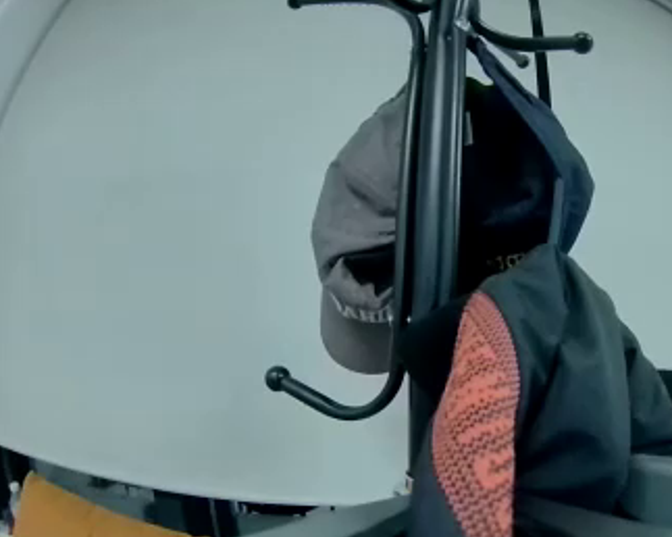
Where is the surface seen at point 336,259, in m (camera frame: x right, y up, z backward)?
(0.000, 0.007, -0.252)

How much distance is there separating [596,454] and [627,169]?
880mm

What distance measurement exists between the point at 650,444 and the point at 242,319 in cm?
62.9

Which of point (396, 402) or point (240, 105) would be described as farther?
point (240, 105)

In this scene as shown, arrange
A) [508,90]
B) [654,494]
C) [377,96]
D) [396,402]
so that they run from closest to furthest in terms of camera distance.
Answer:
[654,494] < [508,90] < [396,402] < [377,96]

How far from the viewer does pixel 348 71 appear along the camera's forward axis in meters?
0.71

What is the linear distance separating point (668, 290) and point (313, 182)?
88.5 cm

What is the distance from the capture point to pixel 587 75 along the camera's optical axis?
0.65m

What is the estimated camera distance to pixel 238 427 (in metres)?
0.58

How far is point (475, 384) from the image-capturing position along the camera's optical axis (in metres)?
0.07

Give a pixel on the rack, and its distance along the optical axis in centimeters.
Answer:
(446, 123), 21.5 centimeters

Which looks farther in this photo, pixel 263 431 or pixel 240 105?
pixel 240 105

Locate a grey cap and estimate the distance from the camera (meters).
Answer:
(356, 257), 0.252 meters

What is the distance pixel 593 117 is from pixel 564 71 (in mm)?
156

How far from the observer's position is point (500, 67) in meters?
0.22

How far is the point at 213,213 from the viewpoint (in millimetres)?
677

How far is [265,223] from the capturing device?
2.145 feet

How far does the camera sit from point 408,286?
21.6 centimetres

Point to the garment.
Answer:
(512, 406)

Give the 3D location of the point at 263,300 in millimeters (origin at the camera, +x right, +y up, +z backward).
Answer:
(-137, -58, -622)
